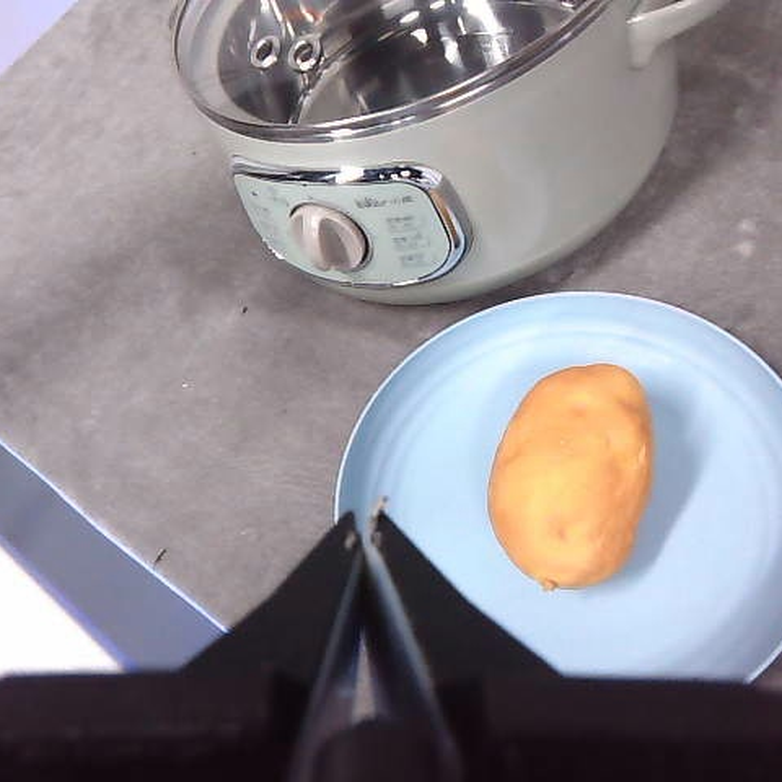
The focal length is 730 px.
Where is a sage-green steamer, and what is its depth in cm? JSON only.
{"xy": [515, 180], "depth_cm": 32.5}
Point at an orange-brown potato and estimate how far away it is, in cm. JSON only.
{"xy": [572, 473], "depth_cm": 27.6}
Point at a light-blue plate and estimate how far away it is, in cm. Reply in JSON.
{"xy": [743, 391], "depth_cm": 31.6}
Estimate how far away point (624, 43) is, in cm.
30.5
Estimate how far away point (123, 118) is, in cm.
63.3
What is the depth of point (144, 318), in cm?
49.2
